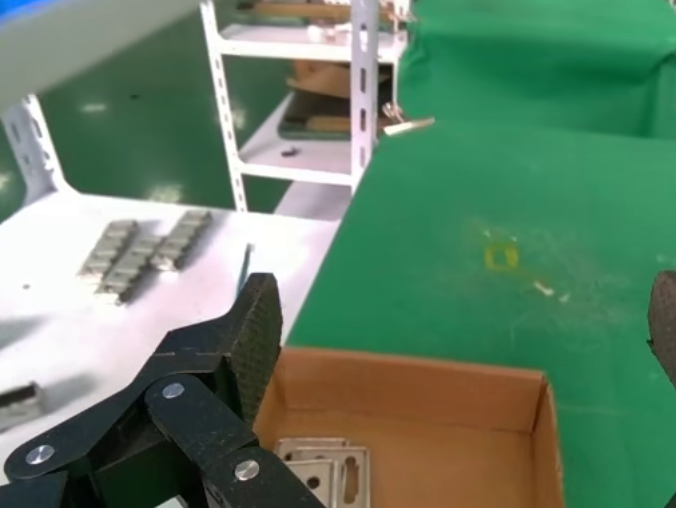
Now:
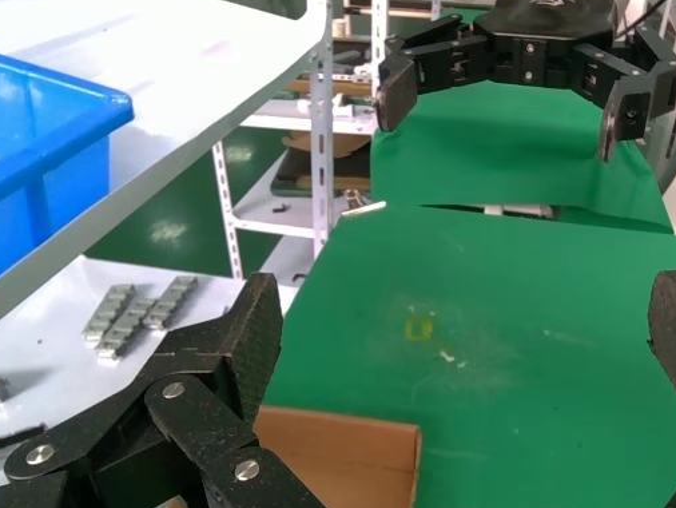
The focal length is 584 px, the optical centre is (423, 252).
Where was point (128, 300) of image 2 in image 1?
[131, 237]
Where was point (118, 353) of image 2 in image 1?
[122, 298]
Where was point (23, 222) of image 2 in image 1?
out of view
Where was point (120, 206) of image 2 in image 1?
[126, 13]
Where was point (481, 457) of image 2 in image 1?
[616, 413]
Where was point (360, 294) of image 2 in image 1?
[421, 218]
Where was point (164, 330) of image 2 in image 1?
[178, 271]
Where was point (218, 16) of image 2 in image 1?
out of view
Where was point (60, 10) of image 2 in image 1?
out of view
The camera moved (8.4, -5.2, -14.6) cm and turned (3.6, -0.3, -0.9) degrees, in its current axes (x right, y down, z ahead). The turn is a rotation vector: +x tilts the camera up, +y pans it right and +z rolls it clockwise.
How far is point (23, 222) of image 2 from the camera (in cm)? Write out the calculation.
Same point in image 1: out of view, so can't triangulate
Estimated depth ≈ 30.5 cm
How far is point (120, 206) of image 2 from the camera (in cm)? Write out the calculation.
Same point in image 1: (126, 13)
Lens distortion: small
With the camera's turn undone = (126, 13) rotated by (-3.6, 0.3, 0.9) degrees = (140, 51)
Disparity in y = 51 − 206 = -155 px
Pixels from centre = 51 − 252 = -201 px
Depth = (focal length × move down − pixels from centre × move ahead) / disparity = (584 × (-5.2) − (-201) × (-14.6)) / (-155) = (-3036.8 − 2934.6) / (-155) = -5971.4 / (-155) = 38.5 cm
